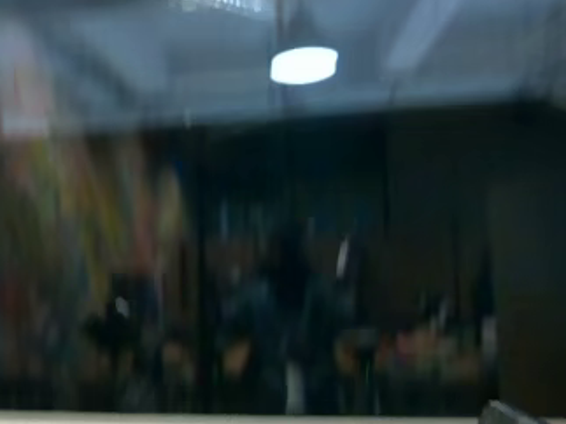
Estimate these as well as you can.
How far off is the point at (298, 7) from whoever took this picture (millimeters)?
1040 millimeters
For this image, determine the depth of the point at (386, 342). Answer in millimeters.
810 millimeters
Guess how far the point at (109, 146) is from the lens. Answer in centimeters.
82.5 centimeters
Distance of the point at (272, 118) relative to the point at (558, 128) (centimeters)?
37.9 centimeters
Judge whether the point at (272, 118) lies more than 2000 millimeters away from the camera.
no
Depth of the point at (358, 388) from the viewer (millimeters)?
803 millimeters
